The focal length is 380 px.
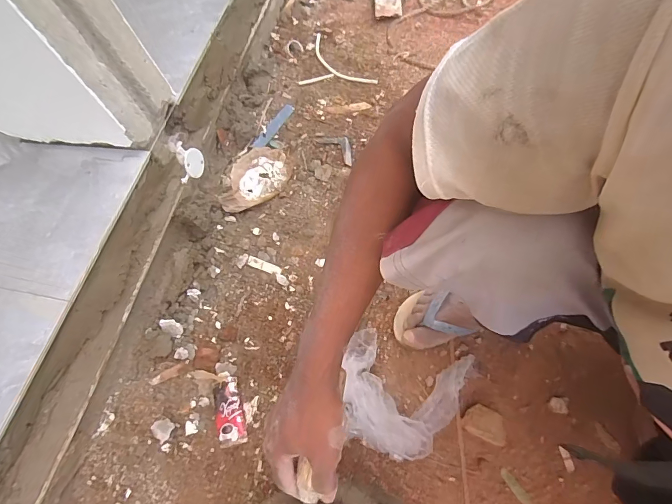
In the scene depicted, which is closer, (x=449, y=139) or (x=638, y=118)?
(x=638, y=118)

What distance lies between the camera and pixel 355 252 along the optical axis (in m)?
0.341

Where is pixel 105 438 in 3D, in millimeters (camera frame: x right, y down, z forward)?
(-404, 327, 673)

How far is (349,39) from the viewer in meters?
1.099

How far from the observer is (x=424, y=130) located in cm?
27.2

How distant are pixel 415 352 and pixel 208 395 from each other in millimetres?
381

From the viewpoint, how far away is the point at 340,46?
42.75 inches

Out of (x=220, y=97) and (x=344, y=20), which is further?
(x=344, y=20)

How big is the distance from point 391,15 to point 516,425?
3.496 feet

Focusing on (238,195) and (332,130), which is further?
(332,130)

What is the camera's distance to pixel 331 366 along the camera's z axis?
0.348m

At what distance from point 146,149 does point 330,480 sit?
2.087 feet

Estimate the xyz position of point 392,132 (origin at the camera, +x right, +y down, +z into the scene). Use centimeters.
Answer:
(4.5, -9.7, 31.2)

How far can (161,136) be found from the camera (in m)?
0.771

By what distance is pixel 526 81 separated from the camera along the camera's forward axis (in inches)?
7.48

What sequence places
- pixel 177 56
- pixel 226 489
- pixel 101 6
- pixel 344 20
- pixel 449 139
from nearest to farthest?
1. pixel 449 139
2. pixel 101 6
3. pixel 226 489
4. pixel 177 56
5. pixel 344 20

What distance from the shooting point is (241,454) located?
25.27 inches

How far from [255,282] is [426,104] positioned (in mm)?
571

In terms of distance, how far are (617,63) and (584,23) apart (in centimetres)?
2.4

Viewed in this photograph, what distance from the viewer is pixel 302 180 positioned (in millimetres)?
868

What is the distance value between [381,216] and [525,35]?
170mm

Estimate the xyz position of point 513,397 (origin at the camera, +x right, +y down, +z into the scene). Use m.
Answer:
(0.291, 0.238, 0.628)

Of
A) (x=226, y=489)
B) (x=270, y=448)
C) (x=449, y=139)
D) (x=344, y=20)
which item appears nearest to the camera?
(x=449, y=139)
